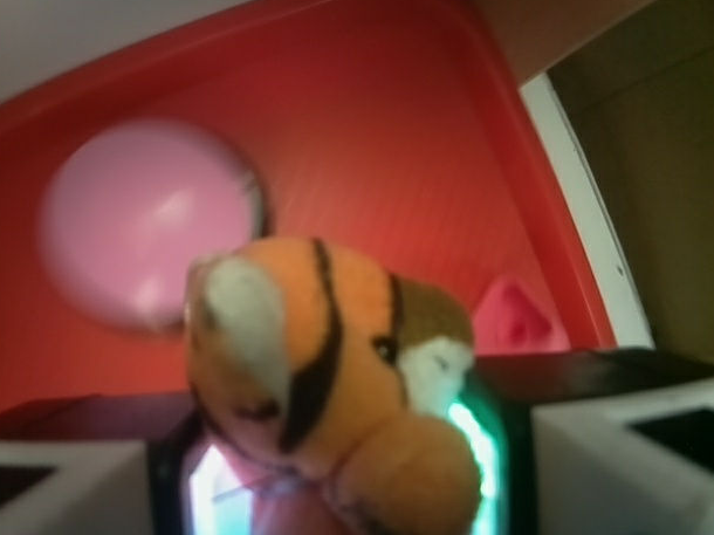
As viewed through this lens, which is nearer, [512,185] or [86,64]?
[86,64]

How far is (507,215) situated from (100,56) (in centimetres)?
21.4

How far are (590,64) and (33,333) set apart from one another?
0.310 m

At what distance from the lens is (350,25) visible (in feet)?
0.635

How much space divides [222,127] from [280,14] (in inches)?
2.41

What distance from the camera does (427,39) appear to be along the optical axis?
0.661 feet

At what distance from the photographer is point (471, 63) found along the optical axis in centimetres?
19.8

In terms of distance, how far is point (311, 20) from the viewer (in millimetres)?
187

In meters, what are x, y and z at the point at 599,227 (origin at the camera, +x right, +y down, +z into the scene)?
(0.151, -0.025, 0.239)

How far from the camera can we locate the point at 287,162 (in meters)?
0.186

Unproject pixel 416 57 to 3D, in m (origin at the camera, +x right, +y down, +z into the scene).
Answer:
(0.031, -0.110, 0.203)

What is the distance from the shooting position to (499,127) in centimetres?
20.1

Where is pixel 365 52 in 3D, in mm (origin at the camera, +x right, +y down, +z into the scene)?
(5, -110, 196)

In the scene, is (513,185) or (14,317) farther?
(513,185)

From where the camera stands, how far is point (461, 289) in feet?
0.679

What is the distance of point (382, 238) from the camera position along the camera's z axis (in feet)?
0.649

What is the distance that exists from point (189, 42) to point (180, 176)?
6.3 cm

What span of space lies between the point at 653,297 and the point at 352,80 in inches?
8.74

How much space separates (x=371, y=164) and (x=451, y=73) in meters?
0.067

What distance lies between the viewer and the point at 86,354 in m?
0.165
